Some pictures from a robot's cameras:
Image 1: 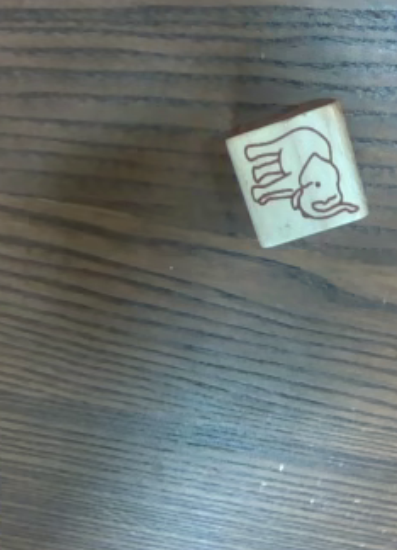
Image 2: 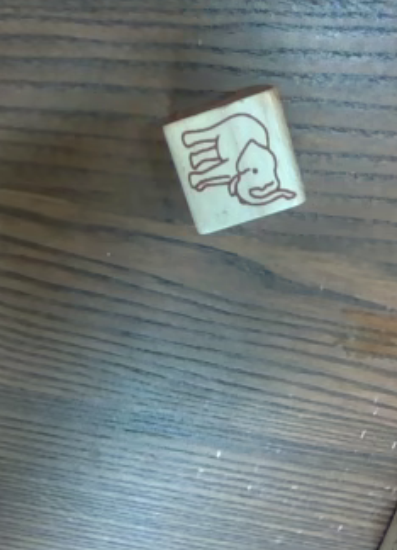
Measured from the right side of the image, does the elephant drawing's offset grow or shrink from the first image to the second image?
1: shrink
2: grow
2
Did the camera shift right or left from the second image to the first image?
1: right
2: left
2
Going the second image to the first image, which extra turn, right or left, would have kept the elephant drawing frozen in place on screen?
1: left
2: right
2
